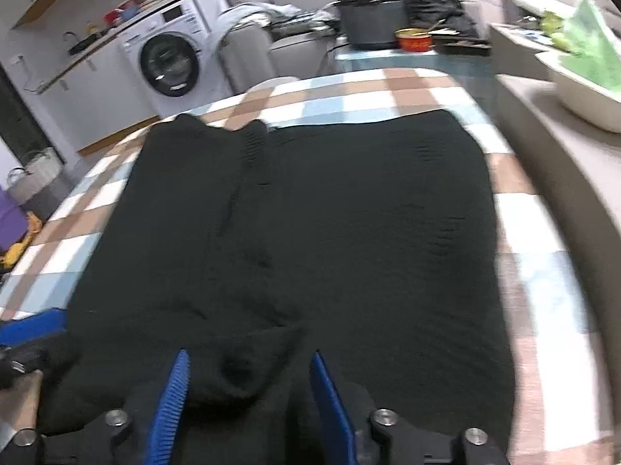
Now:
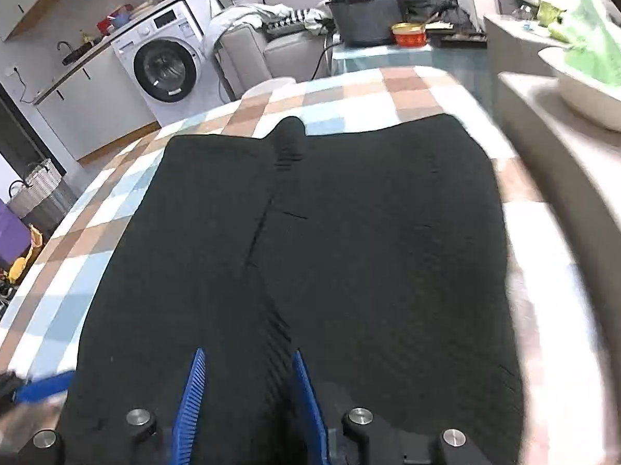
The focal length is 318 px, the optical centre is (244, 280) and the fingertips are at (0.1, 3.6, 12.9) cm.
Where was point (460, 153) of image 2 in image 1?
[454, 146]
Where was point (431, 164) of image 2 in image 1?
[425, 155]
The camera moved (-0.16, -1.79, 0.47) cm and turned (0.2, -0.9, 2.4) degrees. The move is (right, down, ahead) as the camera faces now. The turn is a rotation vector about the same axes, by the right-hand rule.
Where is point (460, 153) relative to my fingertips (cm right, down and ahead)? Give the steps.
Same point in image 1: (454, 146)
Lens distortion: too large to triangulate
Depth ≈ 20.9 cm
Right of the camera ≈ 18.4 cm
Down from the camera ≈ -10.9 cm
Offset = (right, down, depth) − fingertips = (18.4, -10.9, 20.9) − (0.1, 3.6, 12.9) = (18.3, -14.5, 8.0) cm
If I closed now, would that point be between the fingertips? no
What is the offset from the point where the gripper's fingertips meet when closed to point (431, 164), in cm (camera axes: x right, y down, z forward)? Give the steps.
Same point in image 1: (425, 155)
Lens distortion: too large to triangulate
Depth ≈ 21.6 cm
Right of the camera ≈ 15.4 cm
Down from the camera ≈ -9.6 cm
Offset = (right, down, depth) − fingertips = (15.4, -9.6, 21.6) − (0.1, 3.6, 12.9) = (15.3, -13.2, 8.7) cm
If I closed now, would that point be between the fingertips? no
